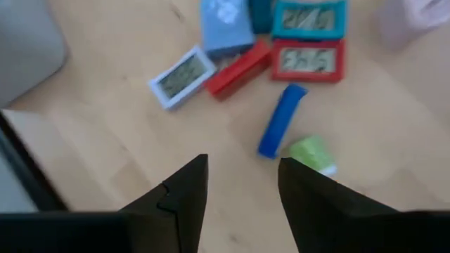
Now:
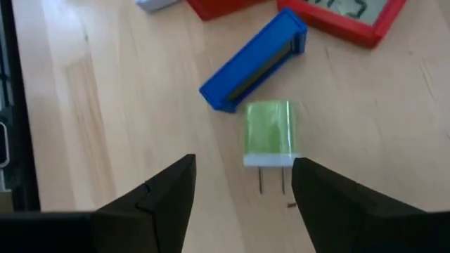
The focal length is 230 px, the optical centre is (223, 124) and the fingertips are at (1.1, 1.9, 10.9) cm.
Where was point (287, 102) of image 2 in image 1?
[312, 138]
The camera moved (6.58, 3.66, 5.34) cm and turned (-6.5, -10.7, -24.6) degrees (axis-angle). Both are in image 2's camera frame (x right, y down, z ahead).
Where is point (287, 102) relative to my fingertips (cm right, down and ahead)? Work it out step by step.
In image 1: (312, 138)
Lens distortion: small
With the camera's turn undone = (312, 138) rotated by (6.5, 10.7, 24.6) degrees = (353, 161)
Shift in x = 353 − 287 = 66 px
Pixels from centre = 353 − 223 = 130 px
Depth = (focal length × move right − pixels from centre × move ahead) ÷ shift = (230 × 6.58 − 130 × 5.34) ÷ 66 = (1513.4 − 694.2) ÷ 66 = 819.2 ÷ 66 = 12.4 cm
Right of the camera = (x − centre x) × depth ÷ focal length = (287 − 223) × 12.4 ÷ 230 = 3.5 cm
Down from the camera = (y − centre y) × depth ÷ focal length = (102 − 124) × 12.4 ÷ 230 = -1.2 cm
Offset = (right, down, depth) − fingertips = (3.5, -1.2, 12.4) − (1.1, 1.9, 10.9) = (2.4, -3.1, 1.5) cm
Between the fingers? no
